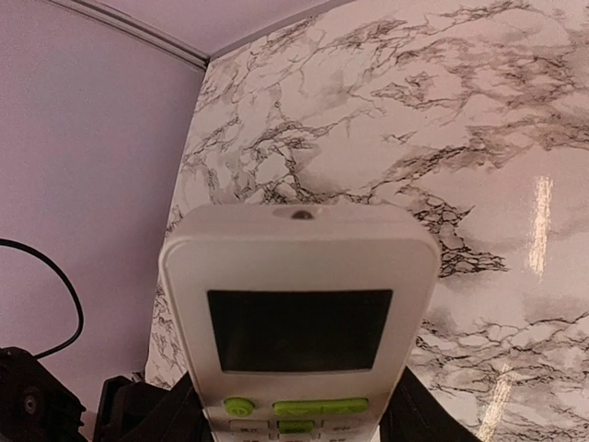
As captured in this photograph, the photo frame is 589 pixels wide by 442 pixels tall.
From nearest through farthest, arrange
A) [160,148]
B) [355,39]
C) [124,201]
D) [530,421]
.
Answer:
[530,421] < [355,39] < [124,201] < [160,148]

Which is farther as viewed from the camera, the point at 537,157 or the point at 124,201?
the point at 124,201

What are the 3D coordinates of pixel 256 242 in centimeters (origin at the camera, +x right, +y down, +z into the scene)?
(-0.5, 0.4, 5.5)

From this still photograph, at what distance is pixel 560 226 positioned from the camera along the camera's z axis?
174 millimetres

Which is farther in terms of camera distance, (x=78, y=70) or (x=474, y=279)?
(x=78, y=70)

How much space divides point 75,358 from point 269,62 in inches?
26.10

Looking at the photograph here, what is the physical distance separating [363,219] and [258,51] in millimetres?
507

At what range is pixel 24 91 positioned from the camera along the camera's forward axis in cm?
40.6

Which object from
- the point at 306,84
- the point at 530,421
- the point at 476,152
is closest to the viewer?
the point at 530,421

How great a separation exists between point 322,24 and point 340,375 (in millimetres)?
444

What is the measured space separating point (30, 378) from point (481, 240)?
29.5 centimetres

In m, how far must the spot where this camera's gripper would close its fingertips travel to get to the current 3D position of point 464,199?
0.21

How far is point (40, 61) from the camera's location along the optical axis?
0.42 m

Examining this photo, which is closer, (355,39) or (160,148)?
(355,39)

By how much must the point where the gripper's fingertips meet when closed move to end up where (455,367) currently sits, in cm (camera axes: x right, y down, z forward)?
(13.2, 6.8, 11.6)

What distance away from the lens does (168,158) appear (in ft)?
2.10

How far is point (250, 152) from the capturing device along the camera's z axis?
1.430ft

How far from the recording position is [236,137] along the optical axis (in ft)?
1.53

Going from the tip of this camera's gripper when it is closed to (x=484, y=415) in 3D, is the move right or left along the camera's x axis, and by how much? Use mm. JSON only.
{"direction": "right", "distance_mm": 44}

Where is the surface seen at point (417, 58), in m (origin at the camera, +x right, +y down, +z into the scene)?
(0.134, -0.165, 0.281)

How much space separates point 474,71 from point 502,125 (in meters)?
0.06

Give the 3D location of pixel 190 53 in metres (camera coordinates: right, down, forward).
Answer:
(-0.218, -0.369, 0.625)

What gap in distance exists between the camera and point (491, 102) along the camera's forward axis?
0.22 meters

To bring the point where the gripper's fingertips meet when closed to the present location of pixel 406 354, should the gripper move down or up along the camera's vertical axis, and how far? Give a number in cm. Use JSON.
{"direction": "up", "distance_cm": 1.9}

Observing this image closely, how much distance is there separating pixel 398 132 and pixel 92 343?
0.65 meters

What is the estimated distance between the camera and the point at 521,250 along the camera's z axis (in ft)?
0.64

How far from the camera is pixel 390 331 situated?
6.4cm
